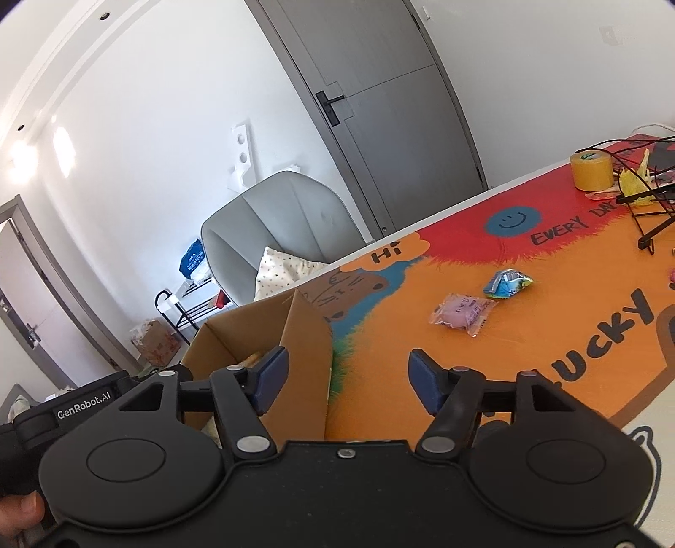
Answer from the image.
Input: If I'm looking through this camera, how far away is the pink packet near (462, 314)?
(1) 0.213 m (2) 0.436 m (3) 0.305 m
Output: 3
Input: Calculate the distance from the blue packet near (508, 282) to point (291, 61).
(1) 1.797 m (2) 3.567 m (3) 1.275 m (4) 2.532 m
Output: 1
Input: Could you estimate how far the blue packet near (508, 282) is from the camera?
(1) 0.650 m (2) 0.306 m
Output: 2
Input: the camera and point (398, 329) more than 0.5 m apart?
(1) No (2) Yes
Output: 1
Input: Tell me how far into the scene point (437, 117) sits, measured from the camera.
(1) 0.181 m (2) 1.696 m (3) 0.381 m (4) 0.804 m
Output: 2
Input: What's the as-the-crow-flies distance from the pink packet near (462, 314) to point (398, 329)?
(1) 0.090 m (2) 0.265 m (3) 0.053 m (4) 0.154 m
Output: 1
